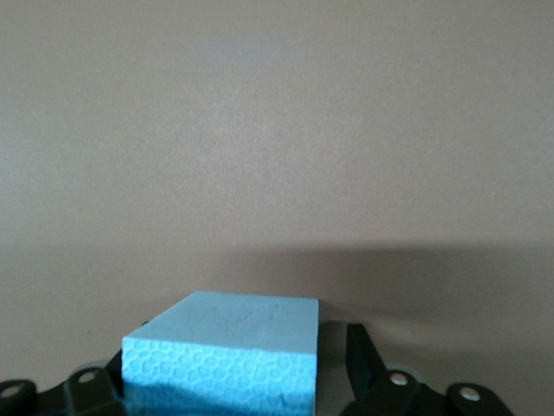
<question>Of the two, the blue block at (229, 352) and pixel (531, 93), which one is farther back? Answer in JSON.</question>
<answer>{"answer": "pixel (531, 93)"}</answer>
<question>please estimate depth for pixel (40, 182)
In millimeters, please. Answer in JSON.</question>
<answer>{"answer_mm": 169}</answer>
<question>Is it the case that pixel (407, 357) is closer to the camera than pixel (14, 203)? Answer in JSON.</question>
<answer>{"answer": true}</answer>
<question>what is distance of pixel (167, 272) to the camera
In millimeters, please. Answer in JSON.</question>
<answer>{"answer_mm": 162}</answer>
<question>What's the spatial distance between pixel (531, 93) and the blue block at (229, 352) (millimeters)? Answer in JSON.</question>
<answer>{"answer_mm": 157}</answer>
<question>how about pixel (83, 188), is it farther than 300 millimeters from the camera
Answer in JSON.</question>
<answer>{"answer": false}</answer>
